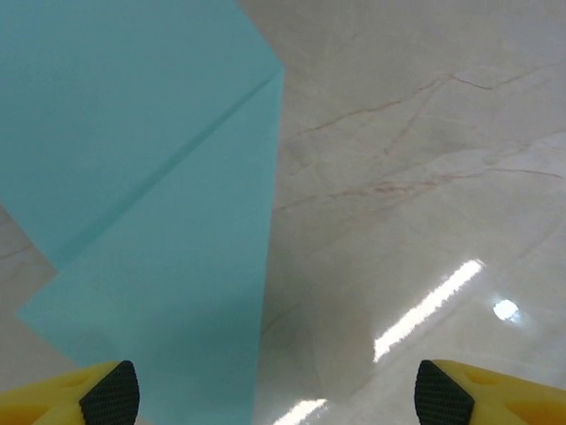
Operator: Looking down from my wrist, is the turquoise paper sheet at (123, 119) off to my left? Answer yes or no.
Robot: Yes
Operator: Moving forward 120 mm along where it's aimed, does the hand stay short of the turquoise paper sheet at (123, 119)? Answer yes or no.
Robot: No
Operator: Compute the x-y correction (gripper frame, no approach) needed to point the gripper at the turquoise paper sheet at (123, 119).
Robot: Left by 53 mm / up by 50 mm
